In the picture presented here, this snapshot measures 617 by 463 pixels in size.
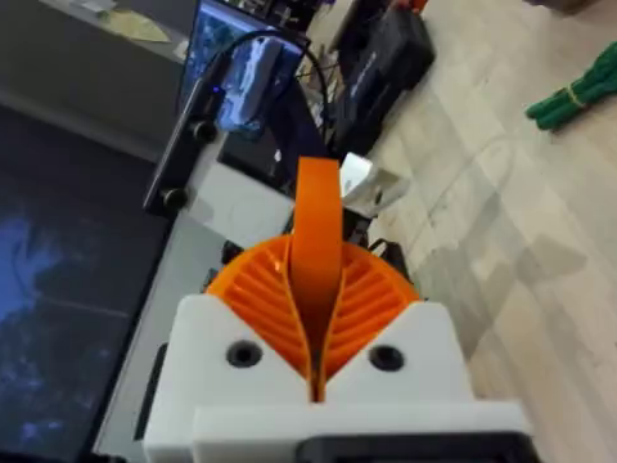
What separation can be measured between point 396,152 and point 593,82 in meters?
0.38

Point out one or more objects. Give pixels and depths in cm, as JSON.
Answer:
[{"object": "dark-green vegetable", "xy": [585, 84], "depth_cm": 38.1}]

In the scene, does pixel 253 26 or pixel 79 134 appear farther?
pixel 79 134

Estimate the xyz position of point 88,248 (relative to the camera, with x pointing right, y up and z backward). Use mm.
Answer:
(-1440, -113, -3050)

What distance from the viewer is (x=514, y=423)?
4.11 inches

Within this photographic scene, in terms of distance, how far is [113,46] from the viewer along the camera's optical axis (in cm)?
328.8

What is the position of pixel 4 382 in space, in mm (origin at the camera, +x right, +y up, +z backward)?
(-1514, -753, -2325)

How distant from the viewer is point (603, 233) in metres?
0.34

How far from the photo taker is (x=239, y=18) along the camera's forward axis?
1.54 metres

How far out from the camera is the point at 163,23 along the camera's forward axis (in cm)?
327.2

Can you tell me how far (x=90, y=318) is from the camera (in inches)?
109.29

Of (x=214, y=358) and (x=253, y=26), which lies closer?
(x=214, y=358)

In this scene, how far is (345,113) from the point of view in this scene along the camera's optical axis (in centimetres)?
87.8

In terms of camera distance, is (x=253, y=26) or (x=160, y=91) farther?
(x=160, y=91)

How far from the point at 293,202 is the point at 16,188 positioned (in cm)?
328.5

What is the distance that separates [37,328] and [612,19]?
2.88 m

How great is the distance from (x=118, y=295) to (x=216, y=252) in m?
0.82

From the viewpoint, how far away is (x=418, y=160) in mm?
660
